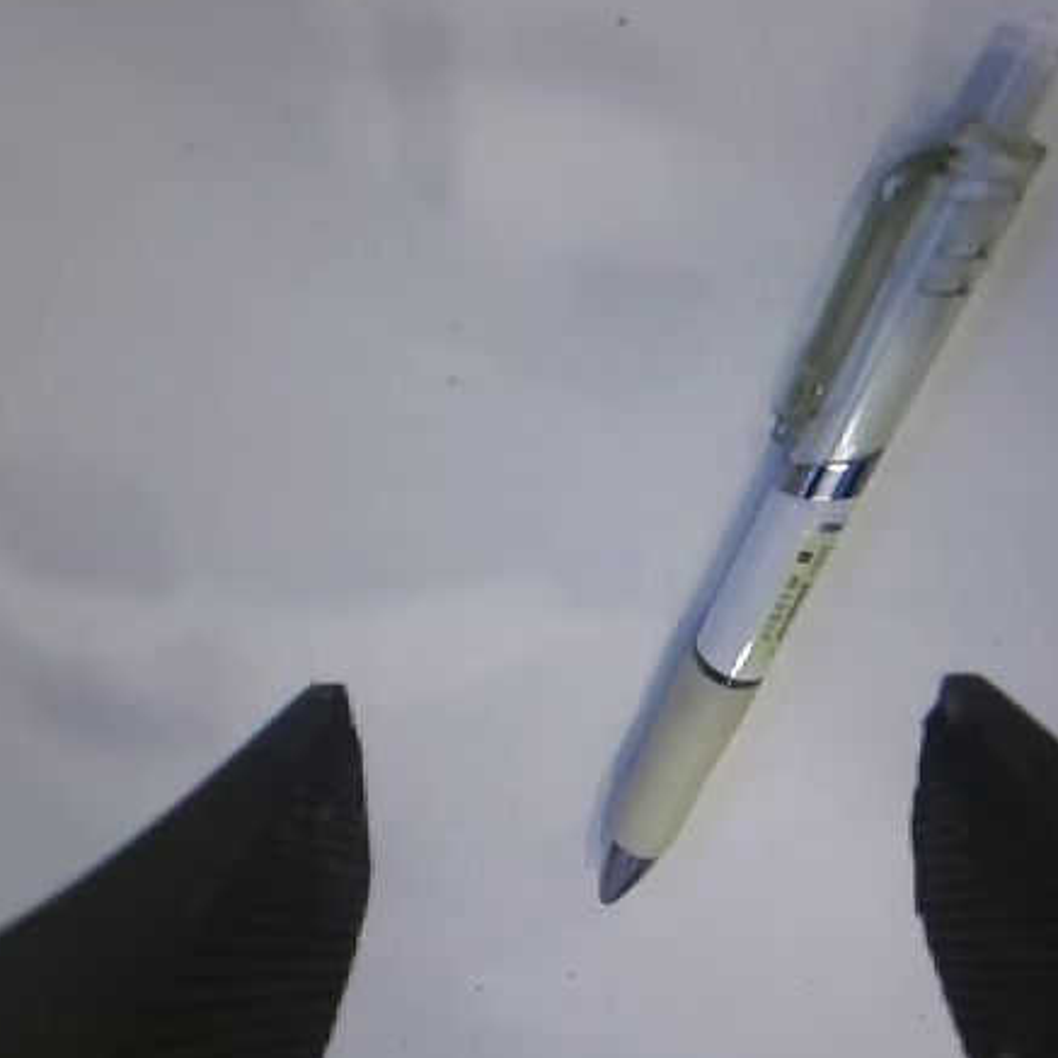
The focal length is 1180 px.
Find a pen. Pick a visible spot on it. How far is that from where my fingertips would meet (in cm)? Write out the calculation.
Where the fingertips would meet: at (632, 713), depth ≈ 12.1 cm
Pen: at (943, 202), depth ≈ 14.2 cm
Ahead = object depth − fingertip depth = 14.2 − 12.1 = 2.1 cm
Right of the fingertips ≈ 3.7 cm
Down from the fingertips ≈ -5.7 cm
Straight-line distance = √(ahead² + right² + down²) = √(2.1² + 3.7² + (-5.7)²) = 7.1 cm
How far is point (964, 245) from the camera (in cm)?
14.3
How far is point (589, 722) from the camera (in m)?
0.195
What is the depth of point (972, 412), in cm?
16.2
